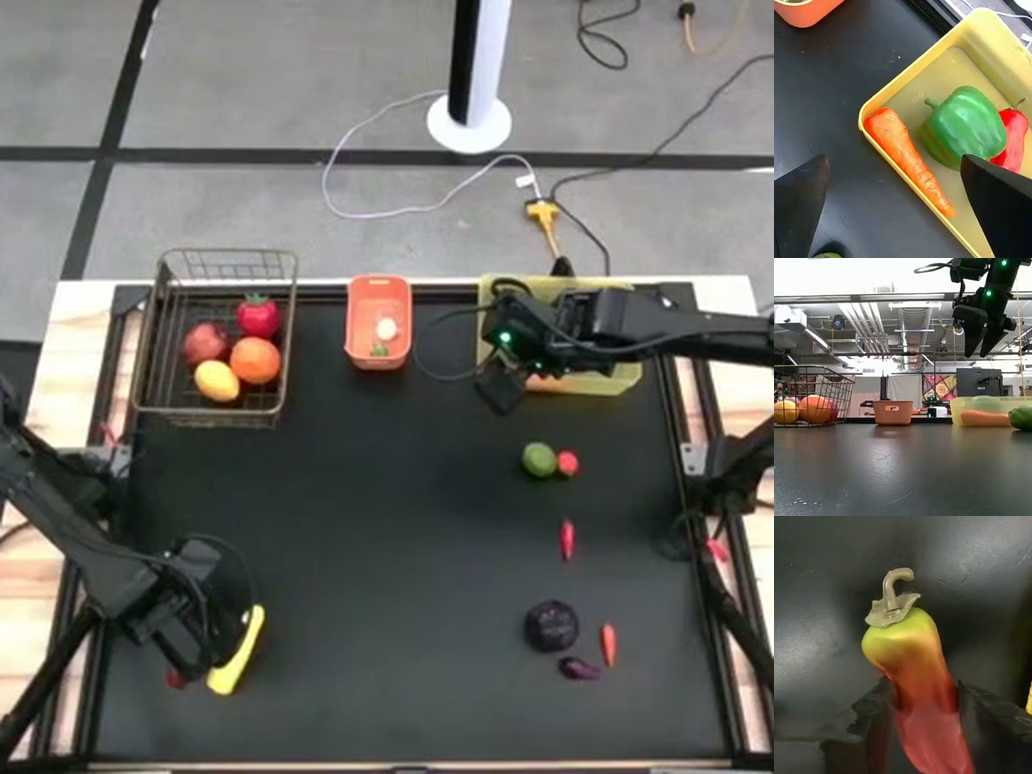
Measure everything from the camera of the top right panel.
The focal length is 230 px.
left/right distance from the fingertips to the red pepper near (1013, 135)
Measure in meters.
Right 0.140 meters
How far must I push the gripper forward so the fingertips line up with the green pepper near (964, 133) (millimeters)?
About 104 millimeters
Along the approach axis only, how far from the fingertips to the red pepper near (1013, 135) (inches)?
About 5.6 inches
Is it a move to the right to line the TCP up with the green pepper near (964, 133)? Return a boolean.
True
